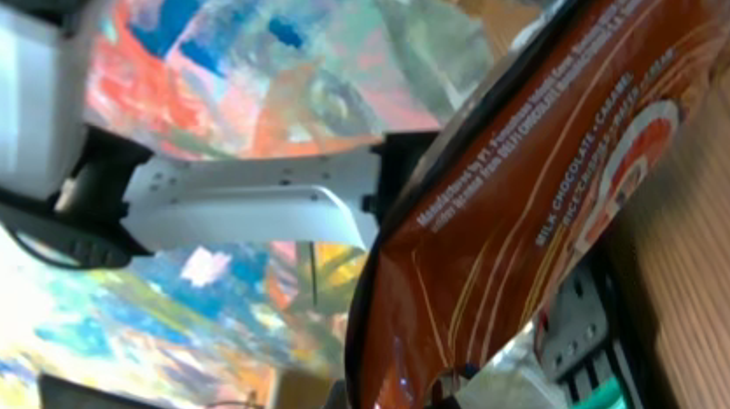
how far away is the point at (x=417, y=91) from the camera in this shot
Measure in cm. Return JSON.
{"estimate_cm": 99.2}

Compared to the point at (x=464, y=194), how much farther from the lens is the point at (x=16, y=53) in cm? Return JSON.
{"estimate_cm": 20.0}

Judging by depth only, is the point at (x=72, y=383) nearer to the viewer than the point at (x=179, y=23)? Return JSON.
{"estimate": false}

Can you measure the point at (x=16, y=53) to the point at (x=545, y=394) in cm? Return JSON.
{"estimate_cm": 37.2}

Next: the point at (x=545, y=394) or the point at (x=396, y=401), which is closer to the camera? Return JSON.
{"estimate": "point at (x=396, y=401)"}

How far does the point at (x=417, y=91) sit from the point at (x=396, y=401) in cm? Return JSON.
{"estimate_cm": 94.6}

